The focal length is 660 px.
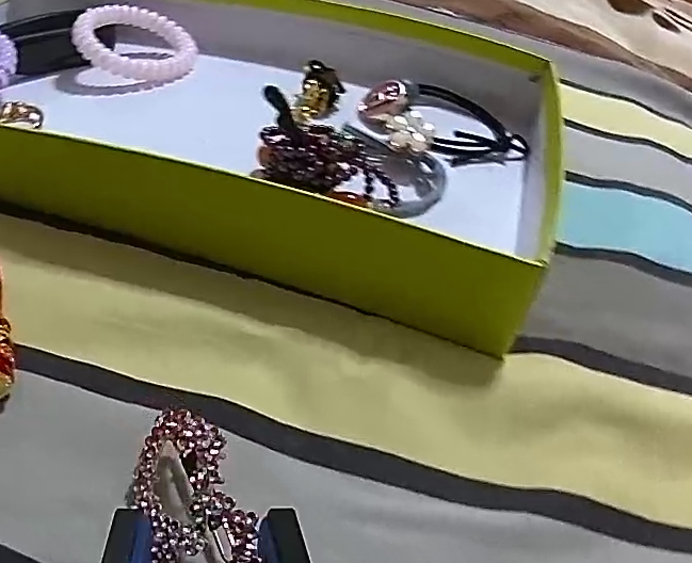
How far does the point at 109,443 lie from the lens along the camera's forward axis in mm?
136

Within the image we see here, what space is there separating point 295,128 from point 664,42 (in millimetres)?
618

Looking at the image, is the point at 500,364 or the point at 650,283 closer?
the point at 500,364

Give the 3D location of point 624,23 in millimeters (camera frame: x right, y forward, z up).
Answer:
(327, 660, 294)

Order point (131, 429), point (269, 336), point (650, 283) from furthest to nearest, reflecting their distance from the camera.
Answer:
1. point (650, 283)
2. point (269, 336)
3. point (131, 429)

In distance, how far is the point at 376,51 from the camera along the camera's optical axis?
0.280m

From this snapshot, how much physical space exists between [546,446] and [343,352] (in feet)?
0.184

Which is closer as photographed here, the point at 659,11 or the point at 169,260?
the point at 169,260

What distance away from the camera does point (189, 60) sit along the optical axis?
27.0 cm

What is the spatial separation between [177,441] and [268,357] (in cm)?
3.7

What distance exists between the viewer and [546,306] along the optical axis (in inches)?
7.47

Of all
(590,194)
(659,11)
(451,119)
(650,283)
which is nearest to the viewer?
(650,283)

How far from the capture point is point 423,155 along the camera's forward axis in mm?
224

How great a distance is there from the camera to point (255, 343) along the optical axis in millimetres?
163

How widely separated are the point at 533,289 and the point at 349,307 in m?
0.050

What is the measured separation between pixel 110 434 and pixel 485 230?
136 mm

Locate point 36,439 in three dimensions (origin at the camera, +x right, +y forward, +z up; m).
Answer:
(-0.069, 0.133, -0.035)

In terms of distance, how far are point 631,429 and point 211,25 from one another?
24.6 centimetres

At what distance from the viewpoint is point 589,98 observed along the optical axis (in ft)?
1.050

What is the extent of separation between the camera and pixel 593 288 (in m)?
0.199

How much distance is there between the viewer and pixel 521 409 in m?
0.159

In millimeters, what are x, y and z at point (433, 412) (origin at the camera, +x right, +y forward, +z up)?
(22, 155, -31)

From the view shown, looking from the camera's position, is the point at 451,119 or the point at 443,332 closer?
the point at 443,332
